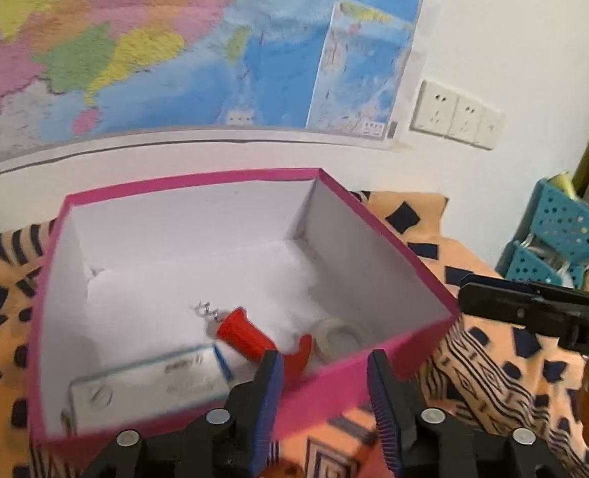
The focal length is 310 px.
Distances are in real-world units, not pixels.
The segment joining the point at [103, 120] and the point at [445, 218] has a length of 62.7 centimeters.
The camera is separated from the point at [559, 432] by 19.1 centimeters.
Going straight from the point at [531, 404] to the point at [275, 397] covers 32.2 centimeters.
